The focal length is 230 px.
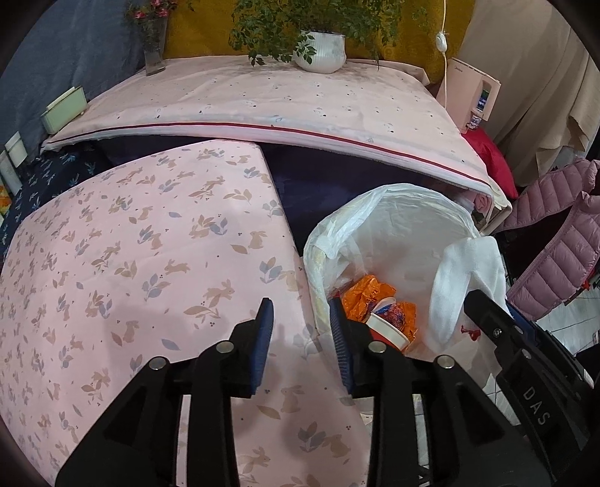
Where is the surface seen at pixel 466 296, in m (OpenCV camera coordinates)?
(0.109, 0.035, 0.121)

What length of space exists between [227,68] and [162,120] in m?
0.393

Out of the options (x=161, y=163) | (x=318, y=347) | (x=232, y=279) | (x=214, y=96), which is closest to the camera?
(x=318, y=347)

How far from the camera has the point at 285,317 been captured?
0.631ft

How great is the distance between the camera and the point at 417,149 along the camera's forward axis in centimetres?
31.9

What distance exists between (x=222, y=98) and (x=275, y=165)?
0.713ft

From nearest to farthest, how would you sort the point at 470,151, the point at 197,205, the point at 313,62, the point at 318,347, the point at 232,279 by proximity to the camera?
1. the point at 318,347
2. the point at 232,279
3. the point at 197,205
4. the point at 470,151
5. the point at 313,62

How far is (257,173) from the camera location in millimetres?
306

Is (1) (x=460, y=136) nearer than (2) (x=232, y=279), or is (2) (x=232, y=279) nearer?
(2) (x=232, y=279)

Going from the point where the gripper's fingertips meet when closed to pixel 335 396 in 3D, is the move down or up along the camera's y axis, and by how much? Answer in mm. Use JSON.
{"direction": "down", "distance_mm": 89}

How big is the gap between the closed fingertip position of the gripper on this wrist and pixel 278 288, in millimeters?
79

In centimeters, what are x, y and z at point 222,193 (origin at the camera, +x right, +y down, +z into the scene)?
(-9.8, -6.2, 27.4)

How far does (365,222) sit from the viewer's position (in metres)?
0.293

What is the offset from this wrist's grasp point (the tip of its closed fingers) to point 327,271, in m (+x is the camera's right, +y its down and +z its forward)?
(0.026, -0.008, 0.090)

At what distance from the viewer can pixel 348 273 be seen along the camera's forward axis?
14.13 inches

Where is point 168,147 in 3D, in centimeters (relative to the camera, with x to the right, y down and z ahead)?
(-26.5, -19.1, 37.8)

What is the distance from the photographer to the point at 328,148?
0.339 meters

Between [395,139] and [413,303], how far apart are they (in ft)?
0.940

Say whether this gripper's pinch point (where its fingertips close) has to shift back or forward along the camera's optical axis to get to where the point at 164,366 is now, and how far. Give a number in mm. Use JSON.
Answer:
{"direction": "back", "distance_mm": 69}

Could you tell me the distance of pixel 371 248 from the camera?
353mm

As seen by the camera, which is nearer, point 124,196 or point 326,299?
point 326,299

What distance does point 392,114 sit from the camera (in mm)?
404

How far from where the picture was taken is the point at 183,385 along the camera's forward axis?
0.204ft

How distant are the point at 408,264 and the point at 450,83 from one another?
0.617 meters

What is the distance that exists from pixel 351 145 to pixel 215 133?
0.229 metres

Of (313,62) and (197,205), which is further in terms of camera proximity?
(313,62)

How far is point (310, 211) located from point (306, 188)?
0.082 metres
